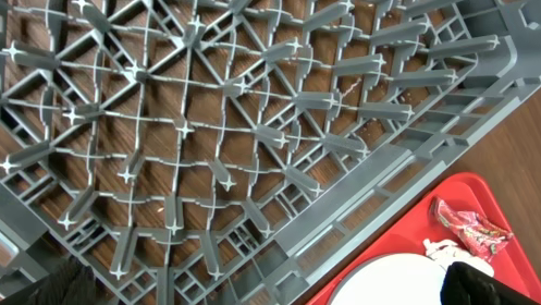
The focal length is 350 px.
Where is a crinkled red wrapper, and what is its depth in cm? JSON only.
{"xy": [483, 238], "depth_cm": 45.3}
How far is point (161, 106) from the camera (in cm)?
33.1
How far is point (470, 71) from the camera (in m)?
0.399
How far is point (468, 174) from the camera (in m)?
0.426
